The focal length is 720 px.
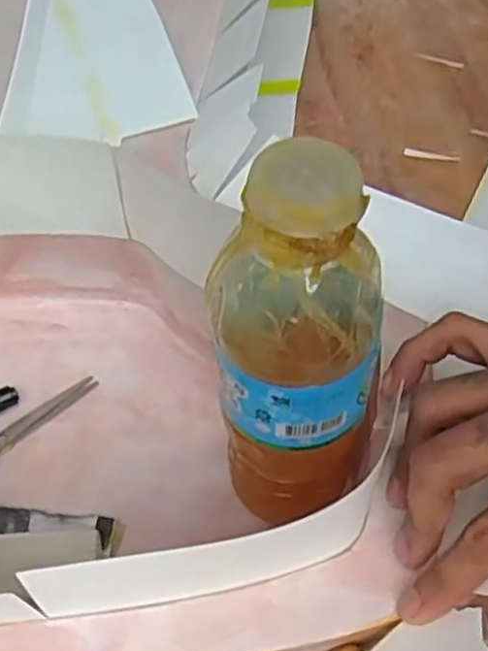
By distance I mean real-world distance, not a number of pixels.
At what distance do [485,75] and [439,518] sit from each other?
511 millimetres

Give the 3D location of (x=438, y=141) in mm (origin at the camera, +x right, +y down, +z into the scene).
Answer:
(159, -148, 613)

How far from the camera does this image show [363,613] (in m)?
0.26

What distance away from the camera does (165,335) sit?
1.432ft

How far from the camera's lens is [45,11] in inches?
18.98

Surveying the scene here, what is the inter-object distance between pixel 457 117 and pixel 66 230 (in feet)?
1.23

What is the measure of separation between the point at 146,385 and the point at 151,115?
157mm

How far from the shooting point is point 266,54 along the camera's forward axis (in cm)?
76.1

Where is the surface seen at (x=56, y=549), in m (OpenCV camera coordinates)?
(-0.094, 0.113, 0.346)

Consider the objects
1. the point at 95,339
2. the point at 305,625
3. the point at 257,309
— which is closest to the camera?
the point at 257,309

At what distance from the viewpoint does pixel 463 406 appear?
254 millimetres

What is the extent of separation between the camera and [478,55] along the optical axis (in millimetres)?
666

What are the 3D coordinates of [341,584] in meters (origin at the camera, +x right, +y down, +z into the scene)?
(0.038, 0.101, 0.270)

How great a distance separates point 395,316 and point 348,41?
431 mm

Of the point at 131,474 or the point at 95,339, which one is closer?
the point at 131,474

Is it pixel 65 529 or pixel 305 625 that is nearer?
pixel 305 625

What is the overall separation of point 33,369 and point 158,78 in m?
0.19

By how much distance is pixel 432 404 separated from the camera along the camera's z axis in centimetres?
25.7

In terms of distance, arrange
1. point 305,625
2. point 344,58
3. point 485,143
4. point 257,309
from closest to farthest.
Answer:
point 257,309, point 305,625, point 485,143, point 344,58

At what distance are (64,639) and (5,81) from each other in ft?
1.12

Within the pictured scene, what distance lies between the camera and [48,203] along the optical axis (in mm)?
383

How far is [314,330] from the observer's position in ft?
0.72

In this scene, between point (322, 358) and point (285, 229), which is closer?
point (285, 229)
